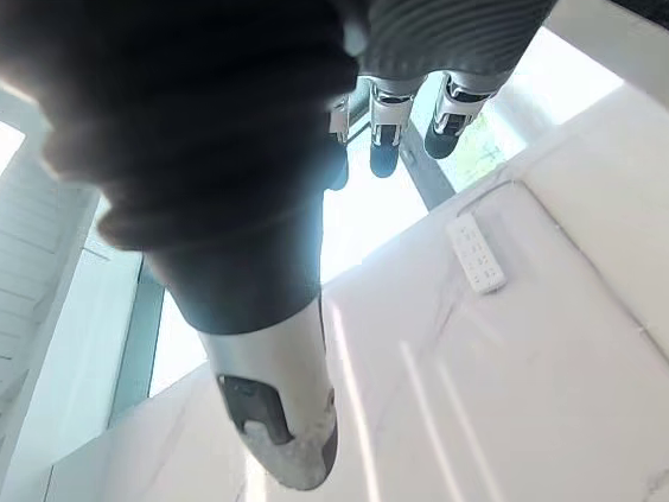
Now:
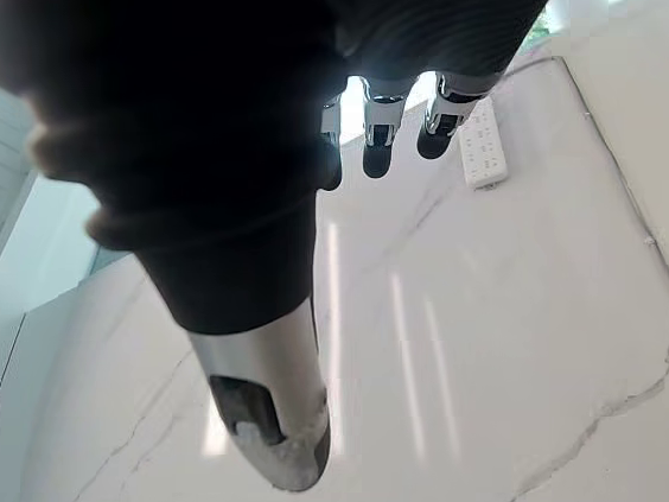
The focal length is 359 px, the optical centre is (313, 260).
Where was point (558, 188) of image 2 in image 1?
[552, 289]
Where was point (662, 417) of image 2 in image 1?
out of view
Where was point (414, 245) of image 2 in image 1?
[443, 350]
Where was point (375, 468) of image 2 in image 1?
out of view
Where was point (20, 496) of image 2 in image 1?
out of view
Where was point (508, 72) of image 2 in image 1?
[480, 193]
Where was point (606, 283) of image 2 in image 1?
[617, 370]
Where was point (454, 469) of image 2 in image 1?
out of view
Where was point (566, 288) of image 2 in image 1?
[586, 379]
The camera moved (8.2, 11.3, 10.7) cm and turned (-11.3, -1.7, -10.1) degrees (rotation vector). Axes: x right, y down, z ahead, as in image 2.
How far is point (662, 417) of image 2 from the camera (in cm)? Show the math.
Same point in image 1: out of view, so can't triangulate
Depth by eye ≈ 38.5 cm
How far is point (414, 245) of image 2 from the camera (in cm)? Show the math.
Same point in image 1: (443, 350)
Lens distortion: small
Corrected for the turn = (443, 350) rotated by (11.3, 1.7, 10.1) degrees = (439, 300)
Disparity in y = 300 - 245 = 55 px
Pixels from centre = 300 - 260 = 40 px
Depth = (focal length * move down - pixels from centre * move ahead) / disparity = (359 * 11.3 - 40 * 10.7) / 55 = (4056.7 - 428) / 55 = 3628.7 / 55 = 66.0 cm
